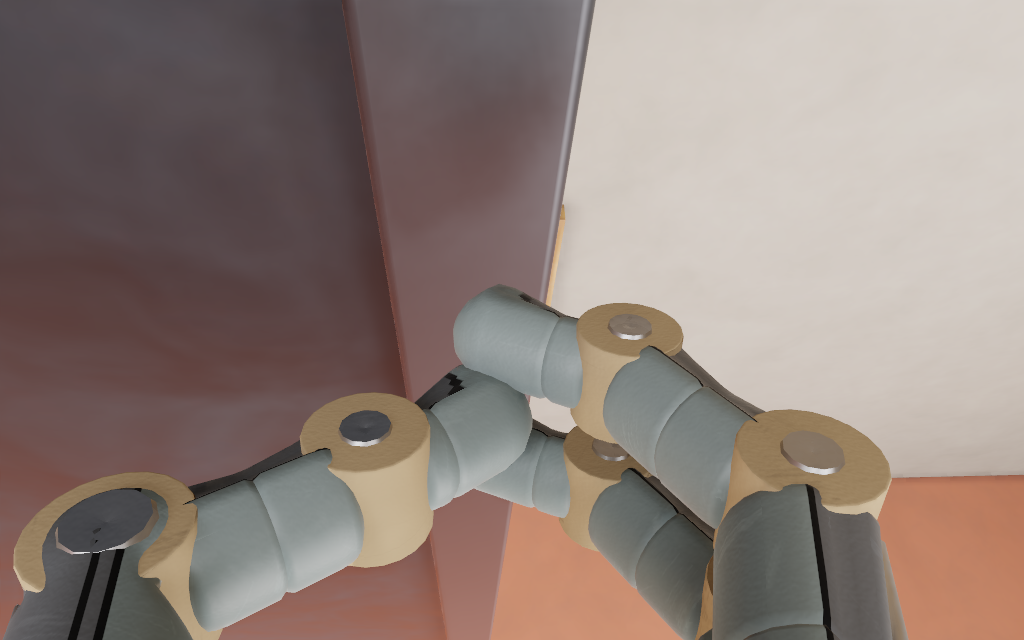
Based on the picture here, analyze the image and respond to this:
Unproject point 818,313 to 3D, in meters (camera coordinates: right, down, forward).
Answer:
(0.761, -0.016, 1.888)

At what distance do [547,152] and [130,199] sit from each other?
0.280 ft

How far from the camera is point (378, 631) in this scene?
1.920 feet

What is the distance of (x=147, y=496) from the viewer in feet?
0.26

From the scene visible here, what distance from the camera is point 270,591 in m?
0.08

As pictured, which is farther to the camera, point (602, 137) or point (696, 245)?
point (696, 245)

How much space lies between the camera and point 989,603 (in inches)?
110.28

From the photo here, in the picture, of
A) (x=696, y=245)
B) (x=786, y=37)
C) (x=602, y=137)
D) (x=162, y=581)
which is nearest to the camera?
(x=162, y=581)

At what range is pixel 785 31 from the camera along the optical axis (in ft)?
3.78

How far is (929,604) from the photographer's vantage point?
9.149ft

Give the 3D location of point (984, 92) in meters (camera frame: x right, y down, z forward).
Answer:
(0.792, -0.381, 1.275)

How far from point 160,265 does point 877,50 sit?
1.28 m

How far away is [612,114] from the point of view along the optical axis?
1.28 m

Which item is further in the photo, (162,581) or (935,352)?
(935,352)

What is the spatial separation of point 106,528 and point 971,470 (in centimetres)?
350.6

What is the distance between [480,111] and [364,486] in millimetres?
51

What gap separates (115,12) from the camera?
4.32 inches

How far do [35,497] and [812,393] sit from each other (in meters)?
2.29

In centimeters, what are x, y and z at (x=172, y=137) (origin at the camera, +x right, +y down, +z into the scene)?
(-5.9, -3.2, 13.1)

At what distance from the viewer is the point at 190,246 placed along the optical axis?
158 mm

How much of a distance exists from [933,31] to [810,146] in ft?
0.88

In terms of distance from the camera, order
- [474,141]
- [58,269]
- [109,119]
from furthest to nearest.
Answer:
[58,269], [109,119], [474,141]

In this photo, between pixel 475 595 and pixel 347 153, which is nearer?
pixel 347 153
